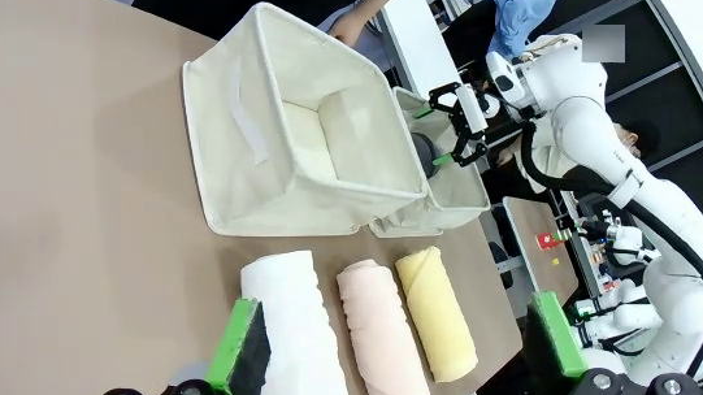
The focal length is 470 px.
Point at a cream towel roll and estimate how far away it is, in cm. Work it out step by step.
Location: (386, 352)
Edges: (354, 352), (412, 334)
Span in pixels = √((412 − 354)² + (352 − 334)²) = 61 px
True span ≈ 7.4 cm
Depth = focal length × true span ÷ span in pixels = 470 × 7.4 ÷ 61 = 57.0 cm
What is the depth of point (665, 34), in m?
3.38
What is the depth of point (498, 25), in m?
2.17
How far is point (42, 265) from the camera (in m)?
0.29
